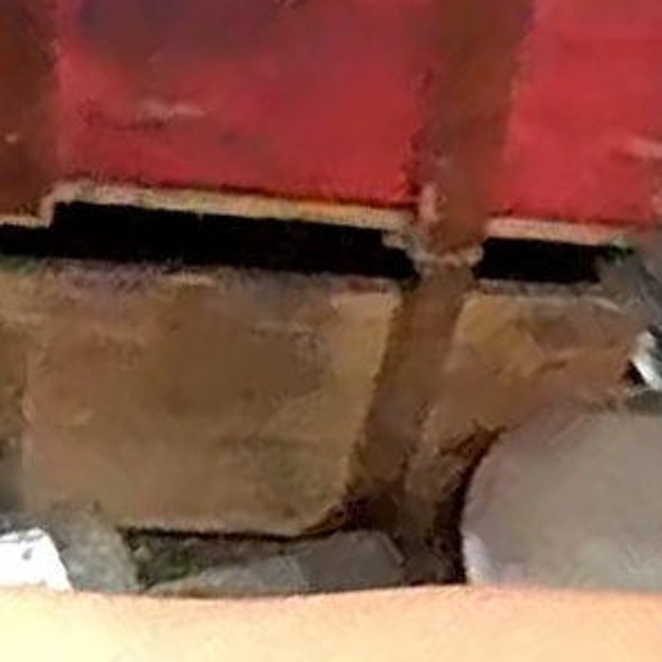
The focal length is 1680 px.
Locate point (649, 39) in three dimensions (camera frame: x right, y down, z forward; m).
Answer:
(0.114, -0.105, 0.623)

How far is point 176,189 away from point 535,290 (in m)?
0.154

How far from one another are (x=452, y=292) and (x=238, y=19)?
0.150 metres

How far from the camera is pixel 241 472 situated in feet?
2.423

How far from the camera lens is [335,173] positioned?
0.645 metres

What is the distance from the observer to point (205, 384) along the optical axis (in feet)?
2.335

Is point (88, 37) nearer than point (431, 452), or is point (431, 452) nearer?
point (88, 37)

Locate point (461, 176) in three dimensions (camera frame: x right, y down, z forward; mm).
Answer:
(49, -59, 650)

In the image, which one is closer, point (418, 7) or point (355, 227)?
point (418, 7)

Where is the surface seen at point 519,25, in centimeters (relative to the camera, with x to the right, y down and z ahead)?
(6.7, -10.9, 61.2)

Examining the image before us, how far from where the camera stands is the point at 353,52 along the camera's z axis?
0.610 m

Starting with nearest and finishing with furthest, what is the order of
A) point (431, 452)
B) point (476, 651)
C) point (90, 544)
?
point (476, 651)
point (90, 544)
point (431, 452)

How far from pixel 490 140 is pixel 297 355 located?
0.126 meters

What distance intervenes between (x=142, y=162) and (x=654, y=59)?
0.192m

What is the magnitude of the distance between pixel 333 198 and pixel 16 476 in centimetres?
19.4

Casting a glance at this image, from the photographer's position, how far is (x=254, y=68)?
61.2 cm

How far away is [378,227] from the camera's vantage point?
66.4 centimetres

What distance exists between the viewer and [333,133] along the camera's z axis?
63.1 centimetres

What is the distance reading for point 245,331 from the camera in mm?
696

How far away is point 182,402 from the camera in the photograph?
0.717 m

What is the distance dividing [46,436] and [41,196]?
5.48 inches

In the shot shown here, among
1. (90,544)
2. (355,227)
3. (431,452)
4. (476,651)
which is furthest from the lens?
(431,452)

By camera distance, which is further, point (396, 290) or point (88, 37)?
point (396, 290)
